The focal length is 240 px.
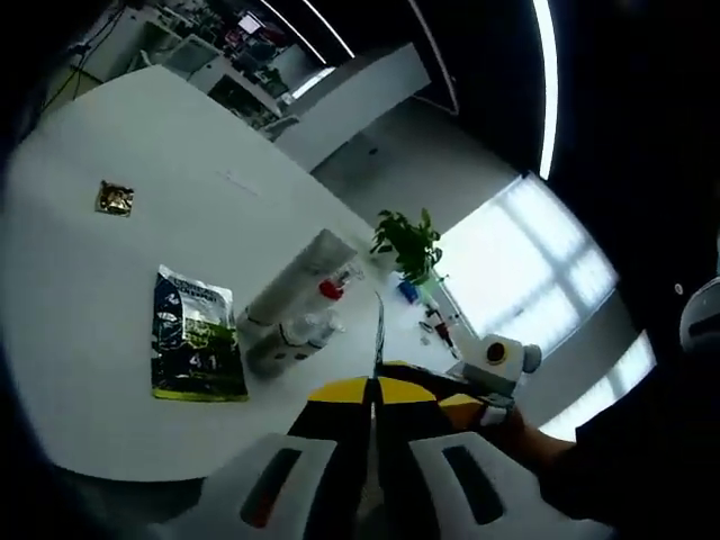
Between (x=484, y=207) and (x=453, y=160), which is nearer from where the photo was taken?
(x=484, y=207)

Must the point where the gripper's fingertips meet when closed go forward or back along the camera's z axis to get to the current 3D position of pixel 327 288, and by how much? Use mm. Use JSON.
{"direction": "forward", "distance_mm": 166}

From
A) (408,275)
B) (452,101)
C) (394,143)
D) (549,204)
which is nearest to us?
(408,275)

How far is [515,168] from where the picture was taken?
7.729 feet

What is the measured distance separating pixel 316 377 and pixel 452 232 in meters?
2.555

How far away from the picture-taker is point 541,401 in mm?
1589

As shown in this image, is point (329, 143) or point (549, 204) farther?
point (329, 143)

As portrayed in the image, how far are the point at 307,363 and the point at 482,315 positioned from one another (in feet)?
7.466

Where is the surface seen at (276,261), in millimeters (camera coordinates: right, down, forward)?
(-181, -17, 463)

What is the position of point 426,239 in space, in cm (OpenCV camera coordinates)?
(29.7, -14.7, 110.5)

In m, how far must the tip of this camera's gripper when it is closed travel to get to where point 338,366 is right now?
0.323

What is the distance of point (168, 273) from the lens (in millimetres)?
219

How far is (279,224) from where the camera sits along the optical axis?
0.576m

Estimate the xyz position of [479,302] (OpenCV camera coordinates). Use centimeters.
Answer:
(119.2, 33.3, 224.9)

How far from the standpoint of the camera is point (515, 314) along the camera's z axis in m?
2.025

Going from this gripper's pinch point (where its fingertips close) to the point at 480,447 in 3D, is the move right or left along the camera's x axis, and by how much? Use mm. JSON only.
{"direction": "right", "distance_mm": 36}

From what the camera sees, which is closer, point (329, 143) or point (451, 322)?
point (451, 322)

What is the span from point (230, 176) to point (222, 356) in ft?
1.491

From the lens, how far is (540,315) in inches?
74.23

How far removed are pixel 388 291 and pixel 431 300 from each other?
0.776m

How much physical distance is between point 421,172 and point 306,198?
2.452 meters

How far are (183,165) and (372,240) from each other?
1.267 meters

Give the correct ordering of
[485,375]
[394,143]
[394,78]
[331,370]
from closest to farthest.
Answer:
[485,375], [331,370], [394,78], [394,143]

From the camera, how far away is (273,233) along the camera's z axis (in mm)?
522

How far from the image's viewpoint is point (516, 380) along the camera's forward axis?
0.645 feet

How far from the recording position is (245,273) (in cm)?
36.1

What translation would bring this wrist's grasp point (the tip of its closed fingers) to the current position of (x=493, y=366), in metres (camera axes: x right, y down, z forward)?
(0.147, 0.058, 0.100)
